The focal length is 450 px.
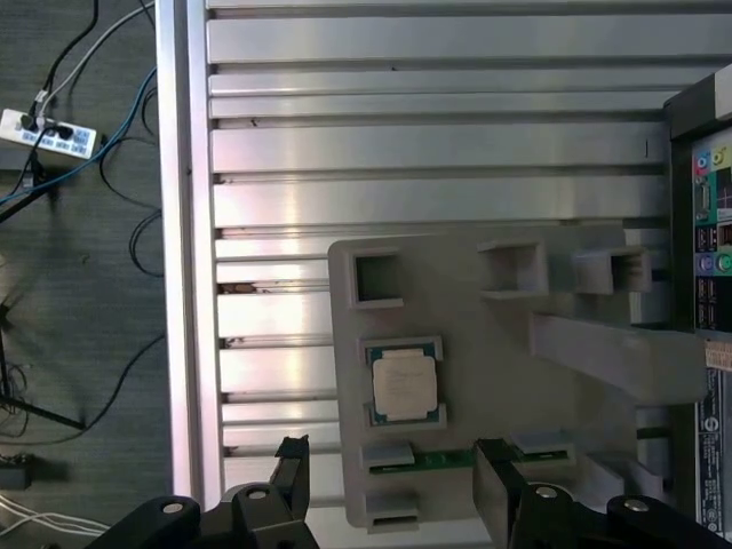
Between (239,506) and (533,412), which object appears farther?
(533,412)

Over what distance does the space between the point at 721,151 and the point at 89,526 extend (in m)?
1.474

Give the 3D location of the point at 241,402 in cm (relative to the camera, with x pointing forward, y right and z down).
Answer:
(32.9, -9.0, 8.9)

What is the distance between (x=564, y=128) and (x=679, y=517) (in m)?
0.298

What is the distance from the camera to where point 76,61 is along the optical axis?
112.9cm

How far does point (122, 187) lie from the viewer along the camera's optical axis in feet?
3.724

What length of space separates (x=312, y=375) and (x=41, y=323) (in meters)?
1.130

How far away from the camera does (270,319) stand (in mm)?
328

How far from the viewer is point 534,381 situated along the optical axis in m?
0.327

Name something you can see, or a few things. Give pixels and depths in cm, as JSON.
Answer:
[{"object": "cpu", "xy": [403, 383], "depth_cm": 30.9}, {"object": "long narrow green memory stick", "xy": [446, 461], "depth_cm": 31.1}]

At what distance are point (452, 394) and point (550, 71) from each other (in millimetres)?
247

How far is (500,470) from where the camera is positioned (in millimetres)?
117

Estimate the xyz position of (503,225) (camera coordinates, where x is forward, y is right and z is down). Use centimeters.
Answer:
(33.2, 10.1, -4.0)

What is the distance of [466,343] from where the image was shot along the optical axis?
32.5cm

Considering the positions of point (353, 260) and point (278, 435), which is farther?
point (278, 435)

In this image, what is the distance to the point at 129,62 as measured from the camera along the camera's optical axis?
113.2 cm

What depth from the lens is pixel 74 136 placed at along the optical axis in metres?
1.108

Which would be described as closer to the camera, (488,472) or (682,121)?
(488,472)
